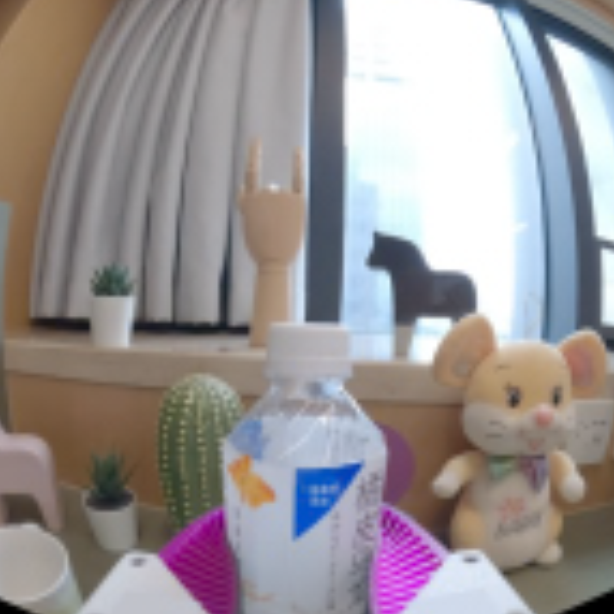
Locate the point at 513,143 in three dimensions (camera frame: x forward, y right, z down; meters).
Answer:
(1.016, 0.676, -0.560)

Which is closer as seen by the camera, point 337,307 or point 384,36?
point 337,307

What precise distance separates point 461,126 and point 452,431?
39.39 inches

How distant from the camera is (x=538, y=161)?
3.322ft

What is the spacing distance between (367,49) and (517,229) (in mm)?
739

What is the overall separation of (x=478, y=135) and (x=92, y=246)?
1103mm

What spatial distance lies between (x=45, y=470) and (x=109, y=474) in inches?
3.43

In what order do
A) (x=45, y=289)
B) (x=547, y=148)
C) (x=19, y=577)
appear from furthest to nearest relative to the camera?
(x=547, y=148), (x=45, y=289), (x=19, y=577)

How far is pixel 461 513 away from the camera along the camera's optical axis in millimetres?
305

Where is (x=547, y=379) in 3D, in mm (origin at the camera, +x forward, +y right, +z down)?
(281, 216, 58)

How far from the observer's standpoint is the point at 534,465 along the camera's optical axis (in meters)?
0.275

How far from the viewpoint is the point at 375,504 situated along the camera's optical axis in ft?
0.325

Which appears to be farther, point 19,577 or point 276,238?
point 276,238

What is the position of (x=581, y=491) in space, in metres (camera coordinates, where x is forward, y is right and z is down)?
(0.256, 0.273, 0.169)

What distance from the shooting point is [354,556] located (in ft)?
0.304

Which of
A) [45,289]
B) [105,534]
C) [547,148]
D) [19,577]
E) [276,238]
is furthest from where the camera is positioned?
[547,148]

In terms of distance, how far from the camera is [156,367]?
386 mm

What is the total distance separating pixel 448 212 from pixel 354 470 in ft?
3.387

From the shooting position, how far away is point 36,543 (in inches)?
6.99

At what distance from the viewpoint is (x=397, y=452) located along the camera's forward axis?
0.371 meters

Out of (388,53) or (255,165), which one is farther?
(388,53)

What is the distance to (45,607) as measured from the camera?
0.119 metres

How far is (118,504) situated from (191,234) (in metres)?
0.501
